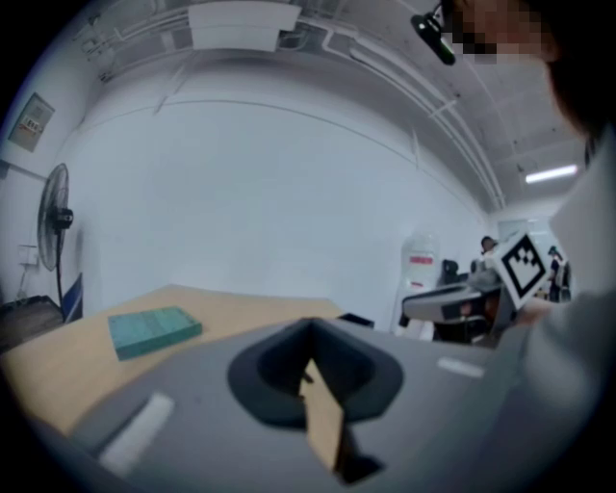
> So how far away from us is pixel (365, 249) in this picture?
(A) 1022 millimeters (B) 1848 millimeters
A
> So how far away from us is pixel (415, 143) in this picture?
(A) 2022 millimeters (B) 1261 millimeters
B
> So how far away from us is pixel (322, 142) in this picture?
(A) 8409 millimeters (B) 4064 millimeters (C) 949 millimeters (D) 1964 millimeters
C
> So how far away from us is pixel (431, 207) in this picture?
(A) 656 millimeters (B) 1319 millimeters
B
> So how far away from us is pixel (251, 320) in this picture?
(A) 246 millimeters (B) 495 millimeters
B
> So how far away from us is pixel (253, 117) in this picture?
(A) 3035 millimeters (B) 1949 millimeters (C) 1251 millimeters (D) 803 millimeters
D
